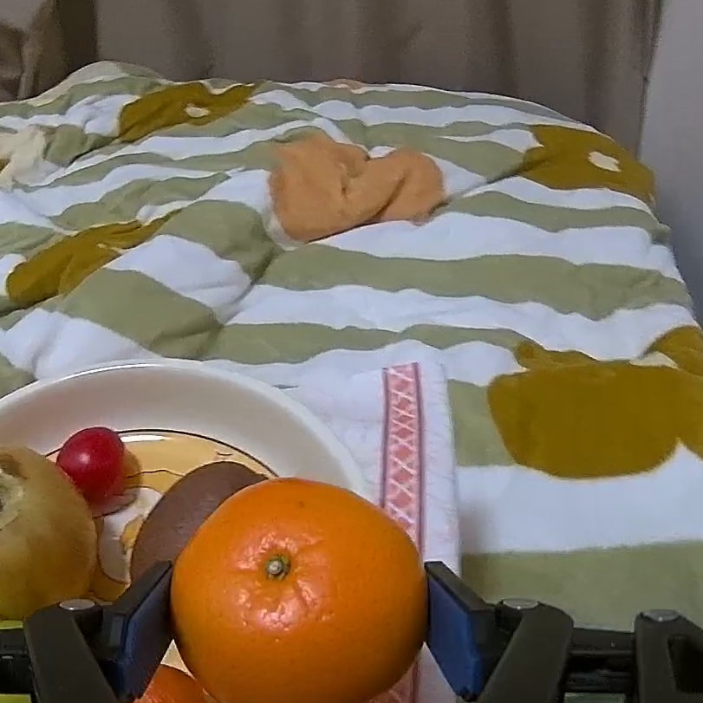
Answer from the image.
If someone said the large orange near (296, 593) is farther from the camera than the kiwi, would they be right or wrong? Wrong
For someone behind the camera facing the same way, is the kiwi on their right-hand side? No
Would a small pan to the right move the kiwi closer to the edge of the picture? Yes
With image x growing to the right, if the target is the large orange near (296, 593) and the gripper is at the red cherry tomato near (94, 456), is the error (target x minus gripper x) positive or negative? Positive
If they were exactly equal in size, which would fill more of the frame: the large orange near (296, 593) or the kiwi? The large orange
